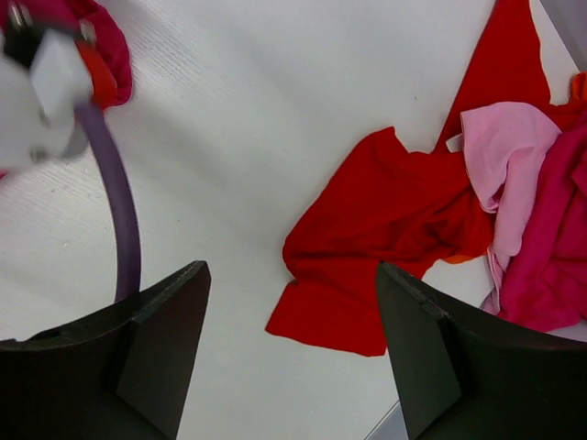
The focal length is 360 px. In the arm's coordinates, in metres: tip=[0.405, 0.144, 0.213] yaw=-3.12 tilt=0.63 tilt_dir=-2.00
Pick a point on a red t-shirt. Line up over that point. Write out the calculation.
Red t-shirt: pixel (385, 220)
Going straight down, the gripper lands at: (226, 179)
Gap right in the image: about 0.150 m
Gap up in the image: about -0.044 m
Image right, in the arm's axes = (cos(yaw), sin(yaw)) = (cos(-3.12), sin(-3.12)) = (-1.000, -0.022)
Image up, in the arm's axes = (-sin(yaw), cos(yaw)) = (0.022, -1.000)
Move = gap right * image right + gap up * image up = 0.150 * (-1.000, -0.022) + (-0.044) * (0.022, -1.000) = (-0.151, 0.041) m
New position = tip + move = (0.405, 0.144) + (-0.151, 0.041) = (0.254, 0.185) m
Length of the move = sqrt((-0.151)^2 + 0.041^2) = 0.156 m
Lined up already (within 0.02 m)? 0.156 >= 0.02, so no
